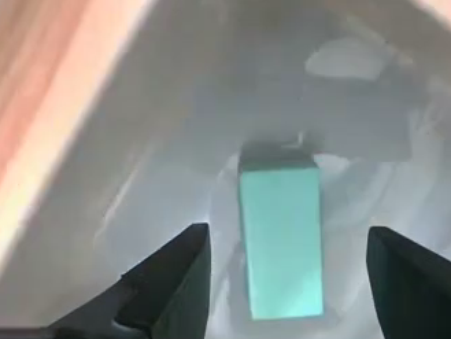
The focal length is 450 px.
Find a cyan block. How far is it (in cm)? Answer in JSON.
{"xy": [280, 250], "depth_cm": 16.9}
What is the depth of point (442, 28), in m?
0.165
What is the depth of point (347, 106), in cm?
16.9
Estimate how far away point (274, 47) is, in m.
0.163
